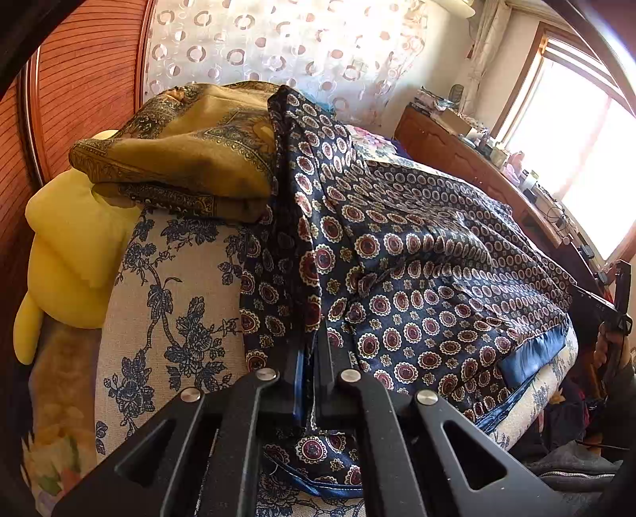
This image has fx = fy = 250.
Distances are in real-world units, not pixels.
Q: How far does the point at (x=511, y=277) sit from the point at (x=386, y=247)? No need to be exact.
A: roughly 27 centimetres
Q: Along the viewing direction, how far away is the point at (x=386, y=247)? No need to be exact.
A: That's 17 centimetres.
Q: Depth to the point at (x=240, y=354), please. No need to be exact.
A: I'd estimate 13 centimetres.
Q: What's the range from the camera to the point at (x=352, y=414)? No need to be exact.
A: Estimated at 7 centimetres.
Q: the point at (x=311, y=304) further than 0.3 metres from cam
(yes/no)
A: no
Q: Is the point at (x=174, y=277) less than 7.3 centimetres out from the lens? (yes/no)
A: no
